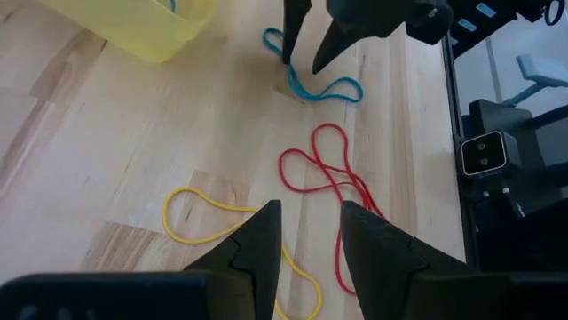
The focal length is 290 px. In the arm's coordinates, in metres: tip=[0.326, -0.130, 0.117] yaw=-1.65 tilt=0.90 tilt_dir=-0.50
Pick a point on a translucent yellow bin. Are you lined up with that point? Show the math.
Translucent yellow bin: pixel (138, 23)
Where the gripper would land, going straight down: (230, 251)
Offset right in the picture ≈ -0.085 m
Offset up in the picture ≈ 0.130 m
Picture right, in the arm's axes = (cos(yaw), sin(yaw)) = (cos(-1.65), sin(-1.65)) = (-0.079, -0.997)
Picture up, in the arm's axes = (-sin(yaw), cos(yaw)) = (0.997, -0.079)
Move = offset right * picture right + offset up * picture up = -0.085 * (-0.079, -0.997) + 0.130 * (0.997, -0.079) = (0.136, 0.074) m
Goal = tip + move = (0.326, -0.130) + (0.136, 0.074) = (0.462, -0.056) m
Length of the move = sqrt(0.136^2 + 0.074^2) = 0.155 m
Lined up (within 0.02 m)? 0.155 >= 0.02, so no
